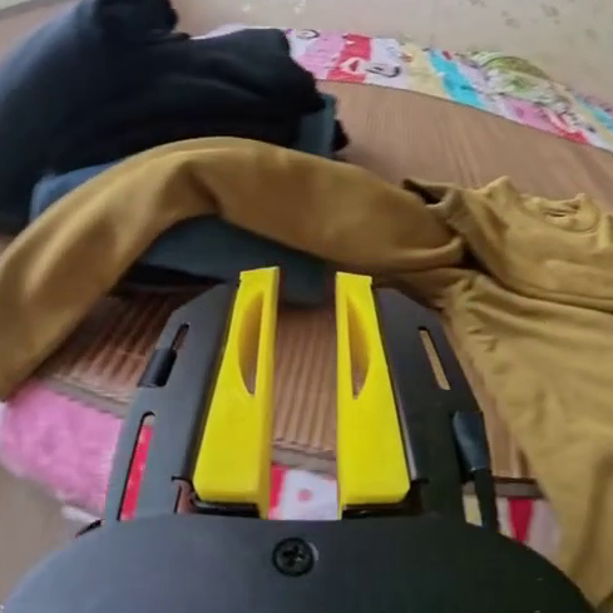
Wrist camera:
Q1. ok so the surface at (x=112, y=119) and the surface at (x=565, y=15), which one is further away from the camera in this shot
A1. The surface at (x=565, y=15).

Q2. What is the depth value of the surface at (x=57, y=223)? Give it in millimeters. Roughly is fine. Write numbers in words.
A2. Two hundred thirty-nine millimetres.

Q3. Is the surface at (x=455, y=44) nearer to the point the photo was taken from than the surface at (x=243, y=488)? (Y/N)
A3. N.

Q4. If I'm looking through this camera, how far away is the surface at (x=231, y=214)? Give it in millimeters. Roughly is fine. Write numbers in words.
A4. Two hundred fifty-four millimetres.

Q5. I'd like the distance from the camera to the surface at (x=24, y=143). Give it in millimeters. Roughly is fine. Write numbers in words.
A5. Two hundred fifty-two millimetres.

